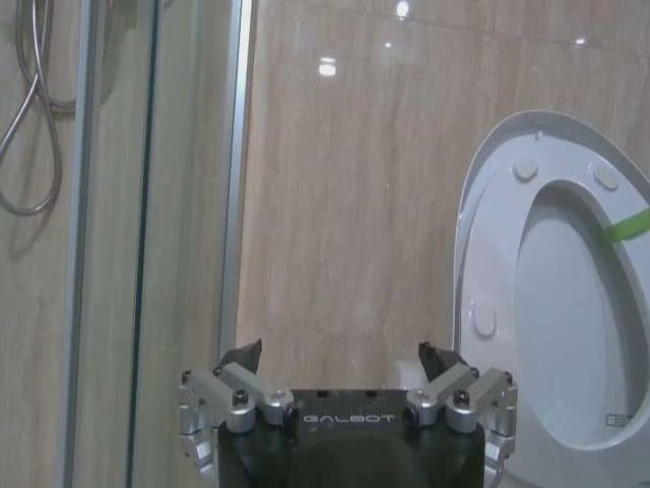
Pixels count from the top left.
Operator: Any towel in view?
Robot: No
Operator: Which of these is closer to the viewer: pixel (53, 347) or the toilet lid?
Robot: The toilet lid, I think.
Operator: Depth-wise, pixel (193, 128) or pixel (582, 454): which comes first?
Robot: Pixel (582, 454) is in front.
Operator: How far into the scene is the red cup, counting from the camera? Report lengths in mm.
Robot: I can't spot any red cup.
Operator: Please report the distance between the lens and pixel (362, 212). Report lengths in mm.
Robot: 804 millimeters, roughly.
